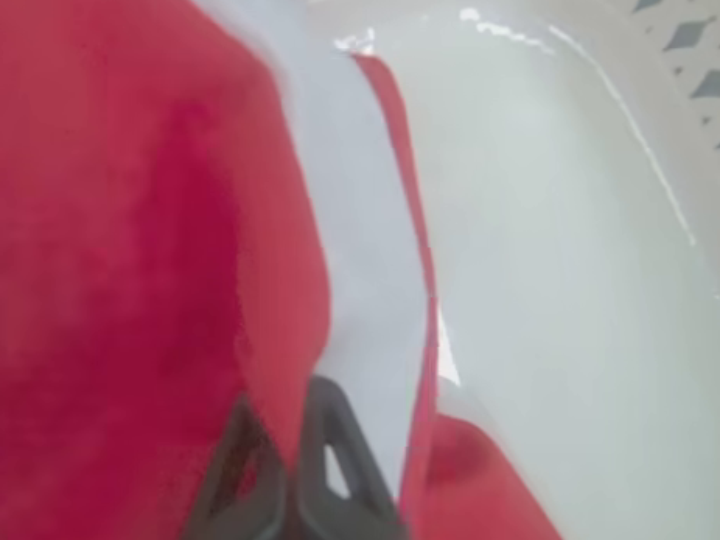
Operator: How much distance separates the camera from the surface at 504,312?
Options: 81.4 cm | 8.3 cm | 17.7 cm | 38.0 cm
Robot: 17.7 cm
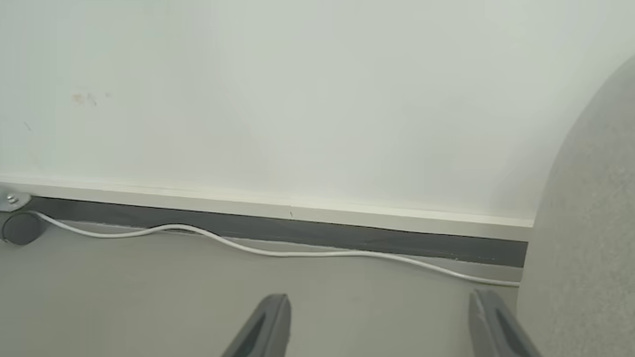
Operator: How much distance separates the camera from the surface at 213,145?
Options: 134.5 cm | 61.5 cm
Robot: 61.5 cm
